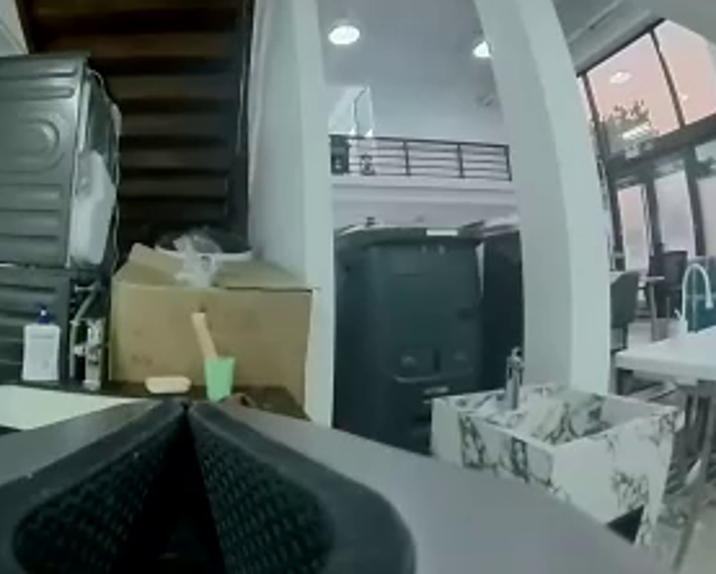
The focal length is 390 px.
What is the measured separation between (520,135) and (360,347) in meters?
1.02

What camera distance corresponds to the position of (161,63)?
1.82m

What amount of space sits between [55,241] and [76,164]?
0.30 meters

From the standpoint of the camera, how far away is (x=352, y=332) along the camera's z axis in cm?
161.1

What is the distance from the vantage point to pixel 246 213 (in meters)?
2.85

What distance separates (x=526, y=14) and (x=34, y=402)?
81.74 inches

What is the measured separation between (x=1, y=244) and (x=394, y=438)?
1.58 m

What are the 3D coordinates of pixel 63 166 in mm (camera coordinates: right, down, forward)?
(-987, -398, 1033)

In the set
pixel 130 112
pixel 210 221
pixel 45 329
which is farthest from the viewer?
pixel 210 221

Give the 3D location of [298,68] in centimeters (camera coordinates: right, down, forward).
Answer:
(-17.0, -79.0, 130.3)

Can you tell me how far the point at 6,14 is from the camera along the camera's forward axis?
126.2 centimetres

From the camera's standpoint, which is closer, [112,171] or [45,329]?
[45,329]

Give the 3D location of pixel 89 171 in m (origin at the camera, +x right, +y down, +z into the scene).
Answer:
(-0.980, -0.417, 1.177)

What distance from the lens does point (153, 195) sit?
254.0cm

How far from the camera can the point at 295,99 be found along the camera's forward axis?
134.6 centimetres

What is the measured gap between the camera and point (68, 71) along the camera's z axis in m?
1.02

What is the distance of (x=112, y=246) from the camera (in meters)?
1.42

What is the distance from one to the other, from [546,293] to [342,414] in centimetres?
87.5

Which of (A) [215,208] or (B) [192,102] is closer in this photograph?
(B) [192,102]

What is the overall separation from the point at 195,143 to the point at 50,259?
168.2 centimetres

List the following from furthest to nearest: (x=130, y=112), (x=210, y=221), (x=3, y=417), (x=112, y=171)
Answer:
(x=210, y=221), (x=130, y=112), (x=112, y=171), (x=3, y=417)

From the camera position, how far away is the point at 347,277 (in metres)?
1.64
